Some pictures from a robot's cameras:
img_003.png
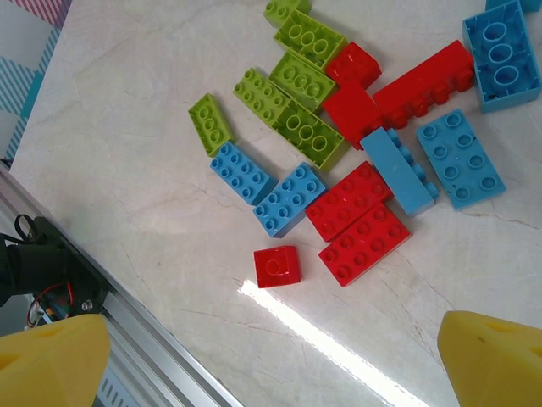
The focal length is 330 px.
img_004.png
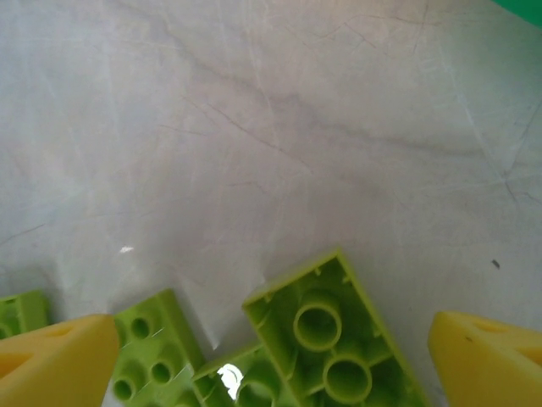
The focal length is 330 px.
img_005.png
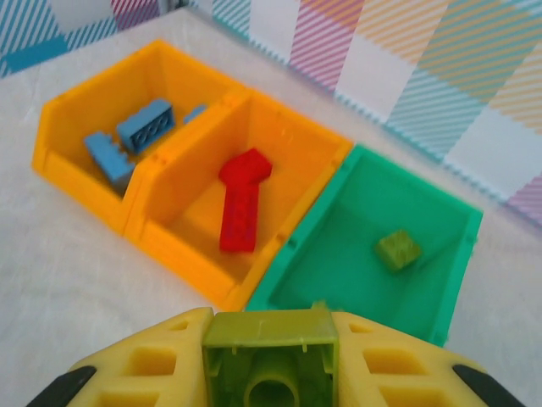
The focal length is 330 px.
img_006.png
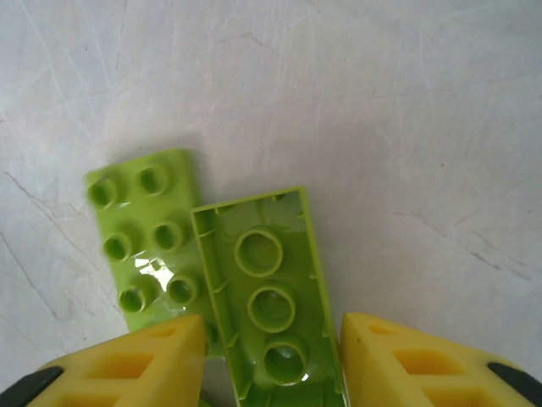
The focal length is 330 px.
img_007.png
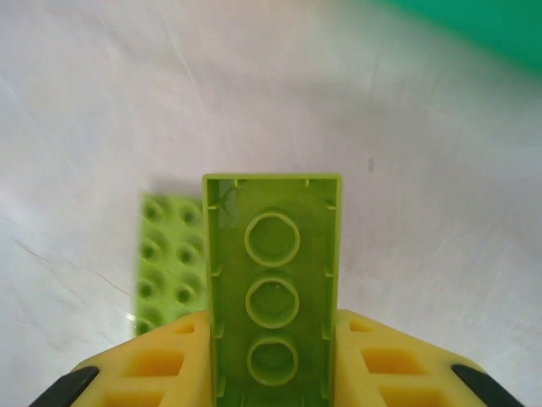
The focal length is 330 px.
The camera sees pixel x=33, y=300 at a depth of 15.7cm.
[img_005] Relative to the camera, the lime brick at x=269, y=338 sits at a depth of 7.0cm.
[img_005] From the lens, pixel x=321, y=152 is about 31.7cm away.
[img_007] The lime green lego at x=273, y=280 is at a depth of 7.9cm.
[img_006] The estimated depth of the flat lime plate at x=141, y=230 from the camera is 10.0cm.
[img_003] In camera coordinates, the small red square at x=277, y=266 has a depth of 27.7cm.
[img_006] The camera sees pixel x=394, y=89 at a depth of 9.0cm.
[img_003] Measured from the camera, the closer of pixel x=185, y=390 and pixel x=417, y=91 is pixel x=417, y=91.
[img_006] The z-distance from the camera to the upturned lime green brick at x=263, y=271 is 9.3cm.
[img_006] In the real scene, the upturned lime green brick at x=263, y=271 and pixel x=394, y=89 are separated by 6.1cm, point to point.
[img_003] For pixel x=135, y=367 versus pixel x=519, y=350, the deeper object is pixel x=135, y=367.
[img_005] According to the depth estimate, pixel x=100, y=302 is 27.9cm from the camera.
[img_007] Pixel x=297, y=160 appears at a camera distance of 14.3cm.
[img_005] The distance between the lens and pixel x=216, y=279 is 25.6cm.
